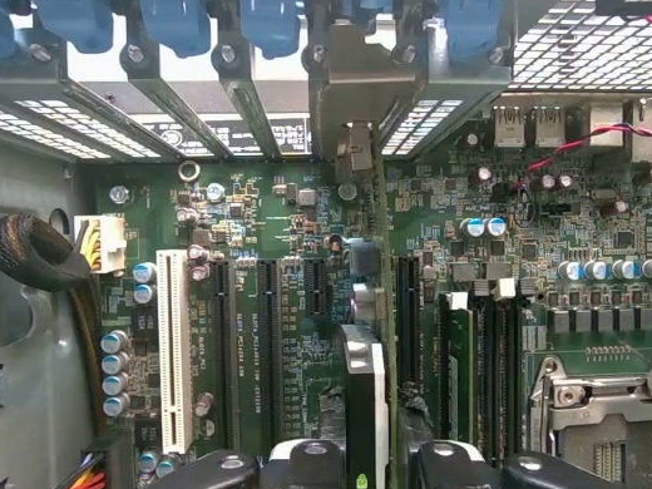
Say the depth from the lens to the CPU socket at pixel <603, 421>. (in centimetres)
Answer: Approx. 22.1 cm
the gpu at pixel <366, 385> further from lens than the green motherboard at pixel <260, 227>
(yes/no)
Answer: No
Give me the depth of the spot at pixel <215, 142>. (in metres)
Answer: Approx. 0.188 m
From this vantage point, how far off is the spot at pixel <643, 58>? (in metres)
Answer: Approx. 0.154 m
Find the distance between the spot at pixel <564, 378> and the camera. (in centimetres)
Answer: Approx. 22.2 cm
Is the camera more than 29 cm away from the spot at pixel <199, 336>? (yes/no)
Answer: No
